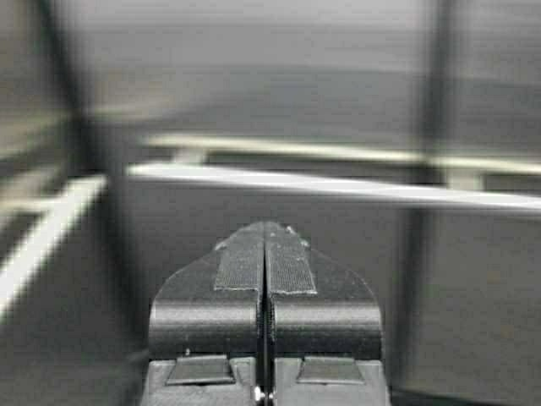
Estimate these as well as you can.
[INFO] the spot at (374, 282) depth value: 82.5 cm.
